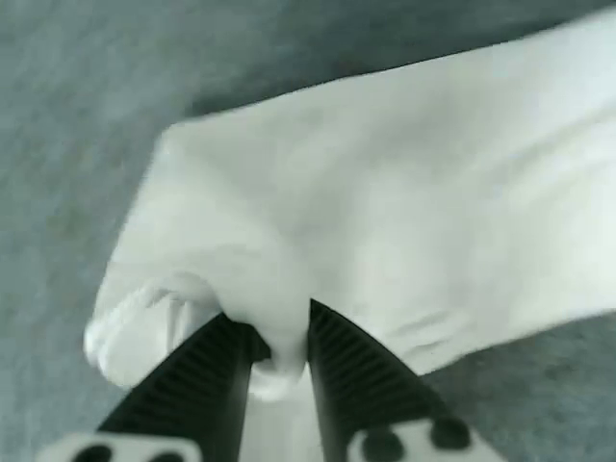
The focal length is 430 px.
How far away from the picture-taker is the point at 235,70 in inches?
7.01

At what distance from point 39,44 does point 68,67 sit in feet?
0.045

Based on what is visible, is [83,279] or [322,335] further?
[83,279]

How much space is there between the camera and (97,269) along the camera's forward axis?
0.201m

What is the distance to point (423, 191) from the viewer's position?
0.164m

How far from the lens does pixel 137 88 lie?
180mm

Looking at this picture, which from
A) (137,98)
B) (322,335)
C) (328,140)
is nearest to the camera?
(322,335)

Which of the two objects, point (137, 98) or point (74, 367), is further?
point (74, 367)

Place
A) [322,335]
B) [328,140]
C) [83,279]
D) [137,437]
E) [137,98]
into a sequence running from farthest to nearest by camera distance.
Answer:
[83,279]
[137,98]
[328,140]
[322,335]
[137,437]

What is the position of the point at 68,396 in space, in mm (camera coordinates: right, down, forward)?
(-119, 82, 219)

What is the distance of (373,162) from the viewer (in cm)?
16.2

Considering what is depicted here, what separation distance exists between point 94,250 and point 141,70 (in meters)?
0.082

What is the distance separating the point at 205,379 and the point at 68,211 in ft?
0.446

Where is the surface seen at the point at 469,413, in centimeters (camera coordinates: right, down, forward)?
(8.2, 9.2, 22.1)

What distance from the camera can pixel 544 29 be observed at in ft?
0.569

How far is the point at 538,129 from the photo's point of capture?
0.520 feet

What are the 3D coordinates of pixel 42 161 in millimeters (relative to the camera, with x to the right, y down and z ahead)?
(-114, -31, 188)

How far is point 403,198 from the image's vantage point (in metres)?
0.164

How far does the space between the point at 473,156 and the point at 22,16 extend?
18.4 centimetres

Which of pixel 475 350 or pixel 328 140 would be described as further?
pixel 475 350

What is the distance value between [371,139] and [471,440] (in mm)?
111

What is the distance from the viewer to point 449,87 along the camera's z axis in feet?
0.518

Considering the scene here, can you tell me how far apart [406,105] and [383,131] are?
0.041ft
